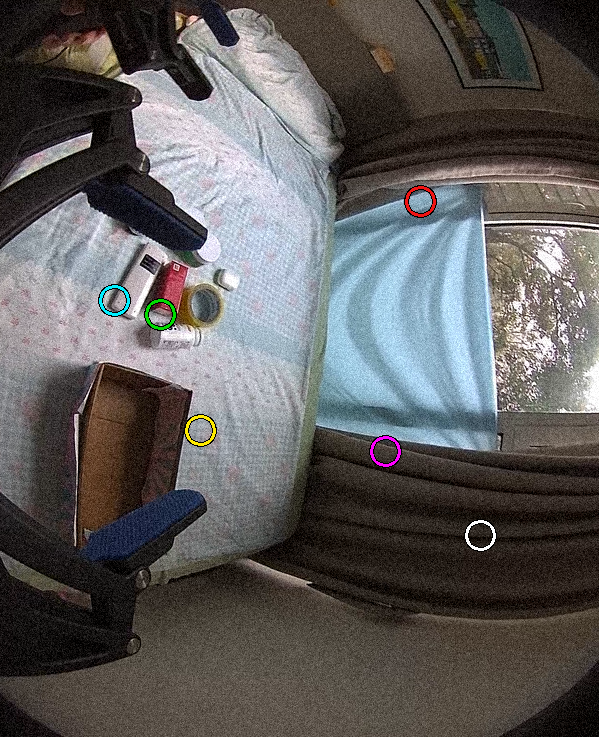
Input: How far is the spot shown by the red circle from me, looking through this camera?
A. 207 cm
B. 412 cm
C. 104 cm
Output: C
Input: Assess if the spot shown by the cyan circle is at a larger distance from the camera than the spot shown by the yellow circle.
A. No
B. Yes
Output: A
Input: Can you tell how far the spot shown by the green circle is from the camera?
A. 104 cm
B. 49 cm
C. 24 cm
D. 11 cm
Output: B
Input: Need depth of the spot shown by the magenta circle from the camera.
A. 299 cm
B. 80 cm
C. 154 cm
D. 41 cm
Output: B
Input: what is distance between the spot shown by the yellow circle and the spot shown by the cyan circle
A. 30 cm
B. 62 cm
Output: A
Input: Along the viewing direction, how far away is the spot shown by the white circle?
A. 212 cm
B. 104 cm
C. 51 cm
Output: C
